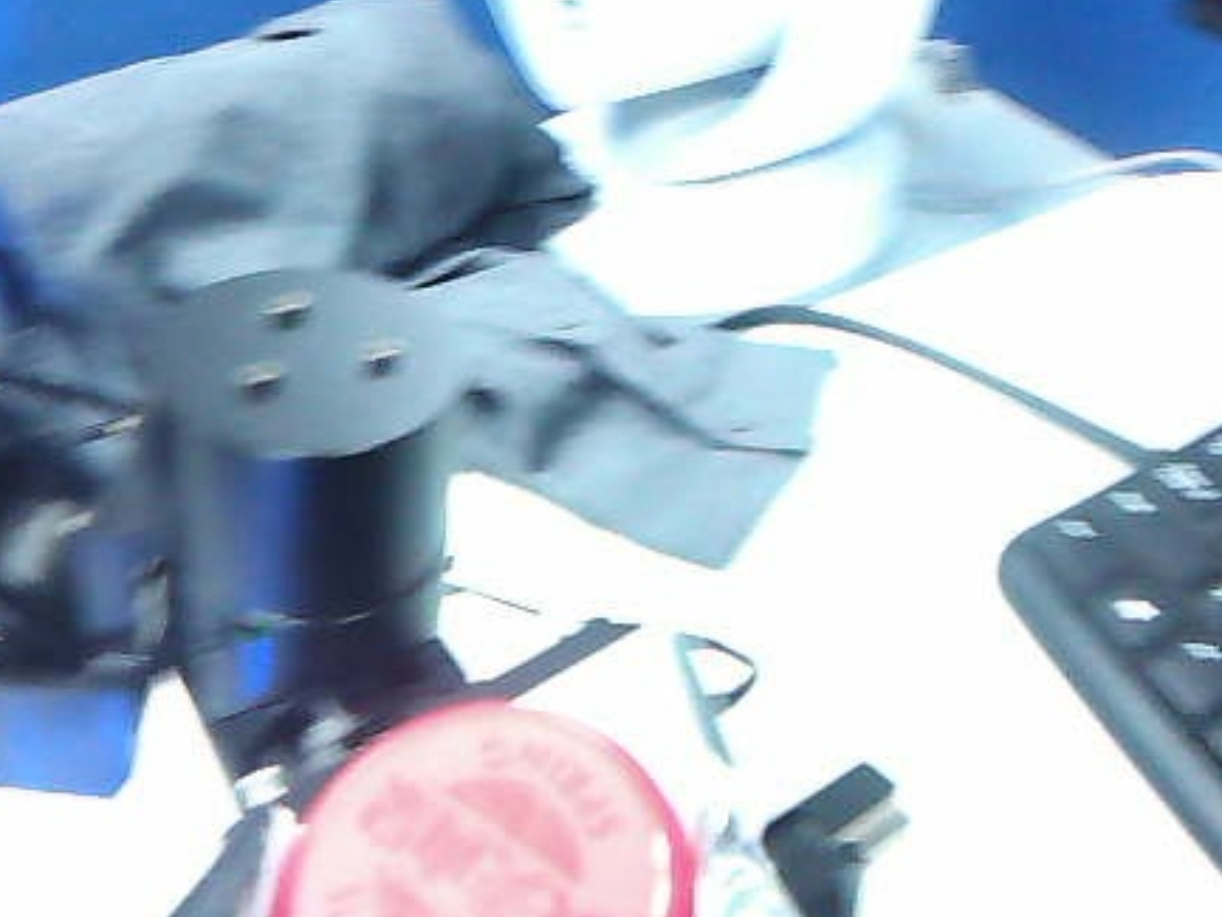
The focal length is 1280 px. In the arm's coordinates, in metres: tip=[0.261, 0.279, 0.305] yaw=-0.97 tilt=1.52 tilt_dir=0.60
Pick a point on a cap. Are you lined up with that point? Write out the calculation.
Cap: at (481, 870)
Spot straight below the gripper: (491, 822)
Offset right in the picture ≈ 0.000 m
Offset up in the picture ≈ -0.006 m
Picture right, in the arm's axes = (cos(yaw), sin(yaw)) = (cos(-0.97), sin(-0.97)) = (0.565, -0.825)
Picture up, in the arm's axes = (-sin(yaw), cos(yaw)) = (0.825, 0.565)
Move = offset right × picture right + offset up × picture up = 0.000 × (0.565, -0.825) + (-0.006) × (0.825, 0.565) = (-0.005, -0.003) m
New position = tip + move = (0.261, 0.279) + (-0.005, -0.003) = (0.256, 0.276) m
Distance to move = √((-0.005)² + (-0.003)²) = 0.006 m
Lined up (within 0.02 m)? 0.006 < 0.02, so yes
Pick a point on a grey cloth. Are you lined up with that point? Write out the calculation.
Grey cloth: at (261, 156)
Spot straight below the gripper: (491, 822)
Offset right in the picture ≈ -0.145 m
Offset up in the picture ≈ 0.369 m
Picture right, in the arm's axes = (cos(yaw), sin(yaw)) = (cos(-0.97), sin(-0.97)) = (0.565, -0.825)
Picture up, in the arm's axes = (-sin(yaw), cos(yaw)) = (0.825, 0.565)
Move = offset right × picture right + offset up × picture up = -0.145 × (0.565, -0.825) + 0.369 × (0.825, 0.565) = (0.223, 0.328) m
New position = tip + move = (0.261, 0.279) + (0.223, 0.328) = (0.484, 0.607) m
Distance to move = √(0.223² + 0.328²) = 0.397 m
Lined up (within 0.02 m)? 0.397 ≥ 0.02, so no
